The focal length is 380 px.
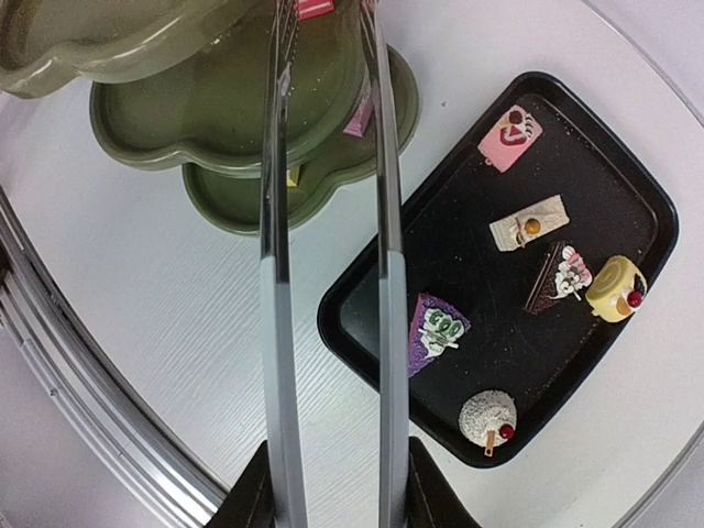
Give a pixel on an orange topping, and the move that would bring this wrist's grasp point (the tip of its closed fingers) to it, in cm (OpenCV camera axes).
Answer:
[530,223], offset (15.6, -8.6, 19.5)

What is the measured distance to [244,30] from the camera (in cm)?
21.9

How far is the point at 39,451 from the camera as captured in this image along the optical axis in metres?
0.383

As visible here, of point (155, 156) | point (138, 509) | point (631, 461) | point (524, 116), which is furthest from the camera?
point (138, 509)

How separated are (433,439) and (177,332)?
0.904 ft

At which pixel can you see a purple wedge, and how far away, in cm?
(437, 330), 30.1 cm

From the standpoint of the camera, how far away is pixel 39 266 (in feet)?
1.289

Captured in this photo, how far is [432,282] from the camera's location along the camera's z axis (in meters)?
0.338

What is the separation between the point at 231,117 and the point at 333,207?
5.77 inches

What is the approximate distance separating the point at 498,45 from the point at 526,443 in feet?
1.323

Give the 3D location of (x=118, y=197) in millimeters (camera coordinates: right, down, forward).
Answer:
(-259, -77, 376)

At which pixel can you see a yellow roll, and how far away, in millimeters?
(617, 288), 275 millimeters

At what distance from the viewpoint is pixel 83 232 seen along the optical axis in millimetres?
382

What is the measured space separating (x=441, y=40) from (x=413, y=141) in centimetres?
12.3

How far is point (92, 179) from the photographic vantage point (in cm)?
38.1

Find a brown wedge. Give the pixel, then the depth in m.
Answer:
(559, 275), 0.292 m

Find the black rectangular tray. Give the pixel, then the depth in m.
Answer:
(494,330), 0.332 m

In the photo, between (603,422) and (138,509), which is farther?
(138,509)

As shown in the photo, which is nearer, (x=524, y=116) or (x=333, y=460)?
(x=524, y=116)

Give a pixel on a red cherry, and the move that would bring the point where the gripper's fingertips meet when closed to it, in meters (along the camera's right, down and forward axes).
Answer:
[506,431], offset (0.144, 0.096, 0.198)

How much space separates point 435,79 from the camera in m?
0.340

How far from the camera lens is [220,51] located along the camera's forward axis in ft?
0.731

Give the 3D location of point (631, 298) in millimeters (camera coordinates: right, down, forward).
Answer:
(251, 30, 264)
